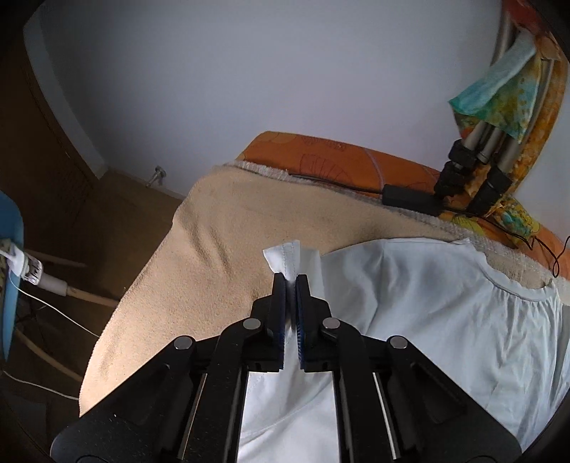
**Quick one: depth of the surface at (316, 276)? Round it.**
14 cm.

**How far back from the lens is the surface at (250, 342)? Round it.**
7 cm.

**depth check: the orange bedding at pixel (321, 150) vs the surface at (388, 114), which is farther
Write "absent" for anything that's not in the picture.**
The orange bedding at pixel (321, 150).

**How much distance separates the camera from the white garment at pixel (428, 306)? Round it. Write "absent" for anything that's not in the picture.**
13 cm.

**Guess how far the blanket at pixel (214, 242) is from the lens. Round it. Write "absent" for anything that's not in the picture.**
20 cm.

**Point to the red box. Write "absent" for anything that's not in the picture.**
absent

